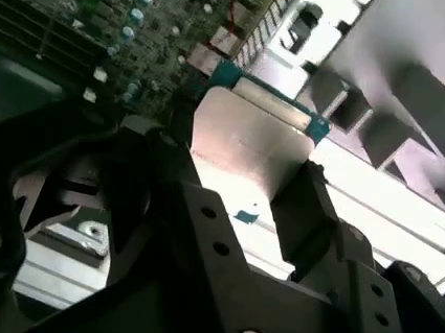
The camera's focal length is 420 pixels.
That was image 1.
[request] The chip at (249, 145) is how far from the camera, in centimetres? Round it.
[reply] ~14 centimeters
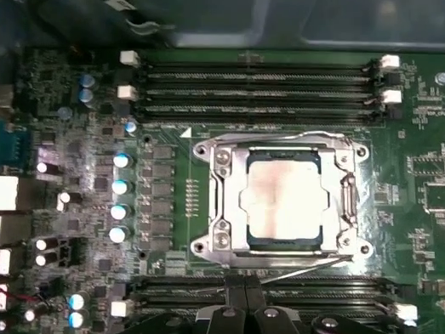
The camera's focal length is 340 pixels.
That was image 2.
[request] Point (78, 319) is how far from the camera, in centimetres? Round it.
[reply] ~18 centimeters
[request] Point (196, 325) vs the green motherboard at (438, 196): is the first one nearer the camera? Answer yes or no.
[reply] yes
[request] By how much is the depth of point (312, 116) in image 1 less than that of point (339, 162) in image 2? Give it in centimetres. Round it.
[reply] 5 centimeters
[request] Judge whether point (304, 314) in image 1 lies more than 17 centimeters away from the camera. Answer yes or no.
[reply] no
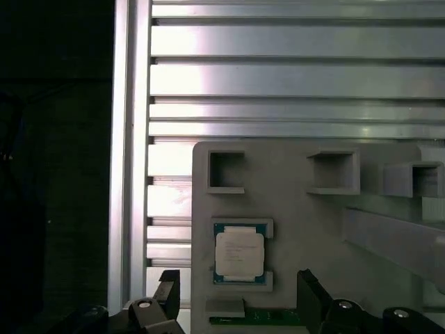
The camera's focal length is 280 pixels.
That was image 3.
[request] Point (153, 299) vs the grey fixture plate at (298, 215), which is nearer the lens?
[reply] point (153, 299)
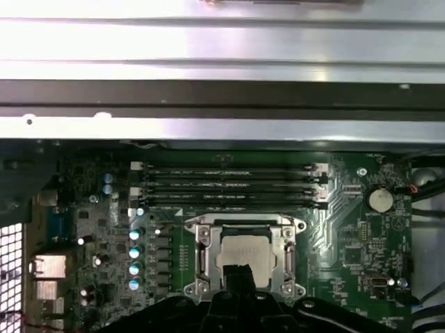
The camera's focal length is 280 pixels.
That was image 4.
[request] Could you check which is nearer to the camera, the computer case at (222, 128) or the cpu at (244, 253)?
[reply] the computer case
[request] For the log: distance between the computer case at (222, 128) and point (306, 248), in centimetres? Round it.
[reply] ~18 centimeters
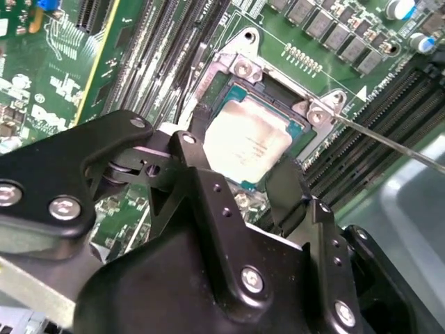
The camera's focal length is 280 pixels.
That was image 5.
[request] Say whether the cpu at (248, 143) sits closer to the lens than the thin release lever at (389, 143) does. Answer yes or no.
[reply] no
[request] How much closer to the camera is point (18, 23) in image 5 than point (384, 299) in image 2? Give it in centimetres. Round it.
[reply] 7 centimeters
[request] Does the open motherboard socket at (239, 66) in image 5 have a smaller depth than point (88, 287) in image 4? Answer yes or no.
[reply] yes
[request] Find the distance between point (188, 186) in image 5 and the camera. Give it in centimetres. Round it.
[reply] ~9 centimeters
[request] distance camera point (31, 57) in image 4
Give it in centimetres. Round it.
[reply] ~26 centimeters
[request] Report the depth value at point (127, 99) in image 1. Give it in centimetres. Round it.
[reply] ~34 centimeters
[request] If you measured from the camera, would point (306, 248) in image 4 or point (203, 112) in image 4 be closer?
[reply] point (203, 112) in image 4
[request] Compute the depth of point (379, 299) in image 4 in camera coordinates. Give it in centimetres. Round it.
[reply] ~23 centimeters
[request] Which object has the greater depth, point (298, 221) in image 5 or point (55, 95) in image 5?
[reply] point (55, 95) in image 5
